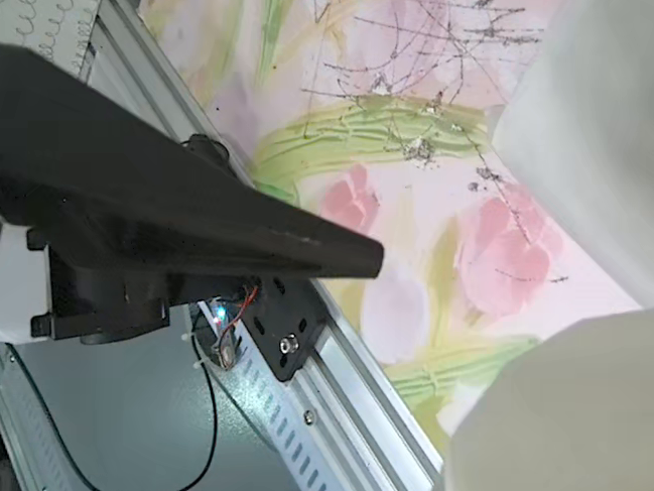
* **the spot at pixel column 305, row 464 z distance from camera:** 519 millimetres
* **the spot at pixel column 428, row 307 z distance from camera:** 416 millimetres
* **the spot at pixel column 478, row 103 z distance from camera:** 371 millimetres
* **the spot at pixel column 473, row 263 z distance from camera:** 385 millimetres
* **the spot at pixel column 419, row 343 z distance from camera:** 424 millimetres
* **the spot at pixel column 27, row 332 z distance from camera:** 444 millimetres
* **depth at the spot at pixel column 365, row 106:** 441 millimetres
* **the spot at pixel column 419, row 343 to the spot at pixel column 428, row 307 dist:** 24 millimetres
